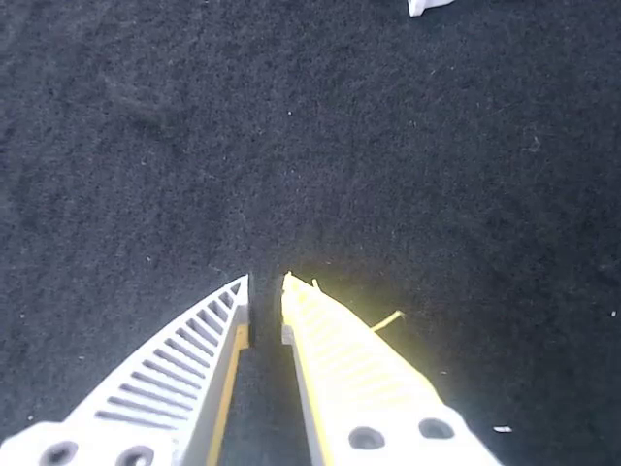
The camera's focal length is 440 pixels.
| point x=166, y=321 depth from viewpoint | 13.9 centimetres |
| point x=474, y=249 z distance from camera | 13.7 centimetres |
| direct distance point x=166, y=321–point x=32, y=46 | 11.8 centimetres |
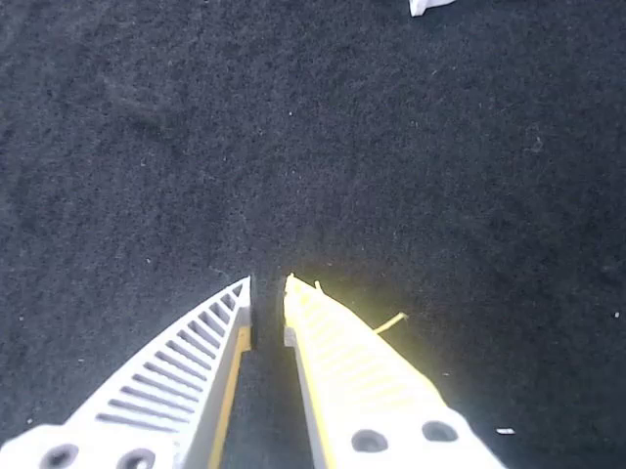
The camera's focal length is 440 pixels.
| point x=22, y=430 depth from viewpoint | 13.4 centimetres |
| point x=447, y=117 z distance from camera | 14.8 centimetres |
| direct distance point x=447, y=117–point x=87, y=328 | 13.4 centimetres |
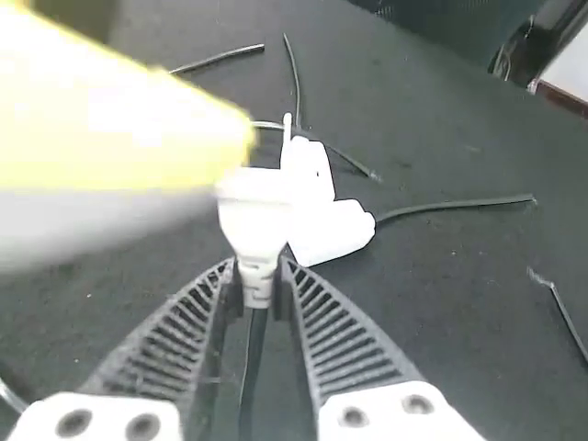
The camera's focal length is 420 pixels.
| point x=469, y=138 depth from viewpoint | 33.6 centimetres |
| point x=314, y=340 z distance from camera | 9.3 centimetres |
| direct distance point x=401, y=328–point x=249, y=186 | 17.3 centimetres |
